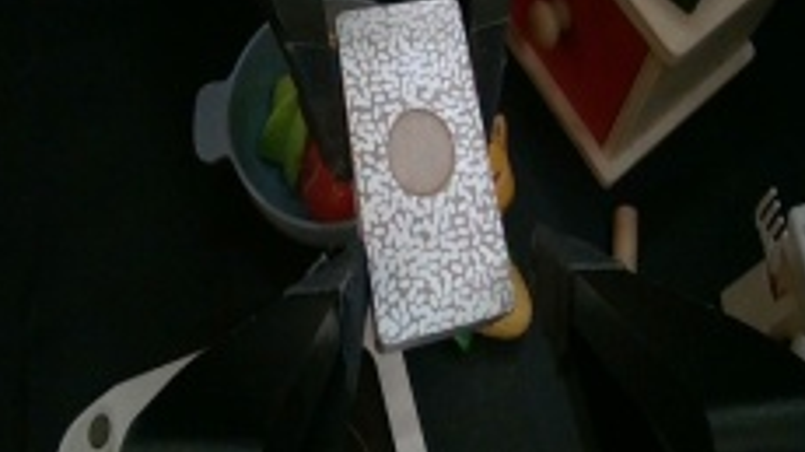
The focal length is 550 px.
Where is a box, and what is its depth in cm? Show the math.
Position in the image: (425, 155)
Edge pixels: (355, 182), (483, 161)
Size in pixels = √((483 − 355)² + (182 − 161)²) = 130 px
True size ≈ 3.6 cm
Depth = focal length × true size / size in pixels = 550 × 3.6 / 130 = 15.2 cm
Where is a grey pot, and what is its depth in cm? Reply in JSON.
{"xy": [278, 117], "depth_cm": 32.6}
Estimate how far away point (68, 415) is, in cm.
30.3
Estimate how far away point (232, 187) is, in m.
0.36
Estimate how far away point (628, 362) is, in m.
0.09
